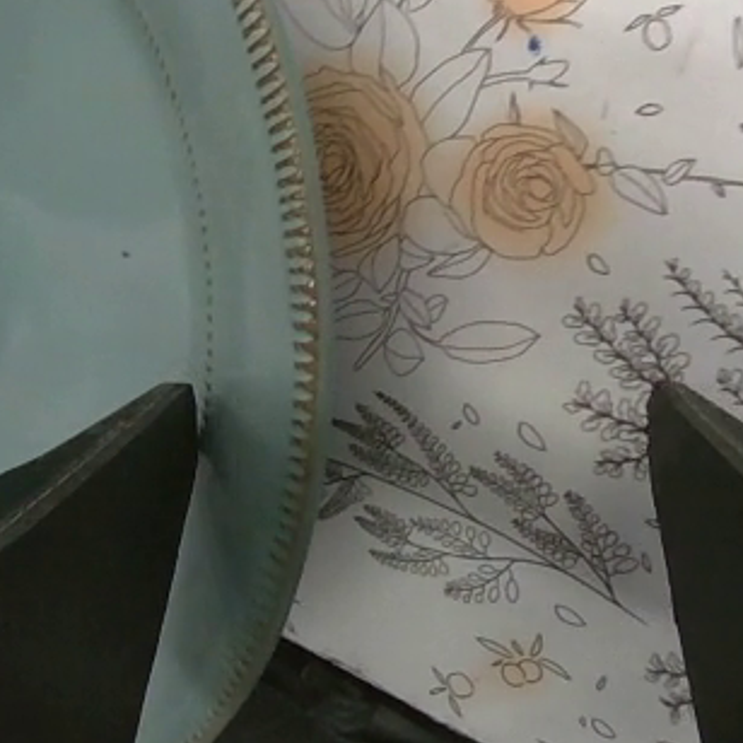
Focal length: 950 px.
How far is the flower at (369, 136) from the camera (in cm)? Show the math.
Real size ≈ 3.4 cm
Opposite edges: (360, 76), (385, 239)
Apparent size = √((385 - 360)² + (239 - 76)²) = 165 px
Depth = focal length · real size / apparent size = 950 · 3.4 / 165 = 19.6 cm
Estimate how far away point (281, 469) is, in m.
0.137
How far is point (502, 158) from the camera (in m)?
0.184
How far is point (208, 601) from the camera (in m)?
0.148
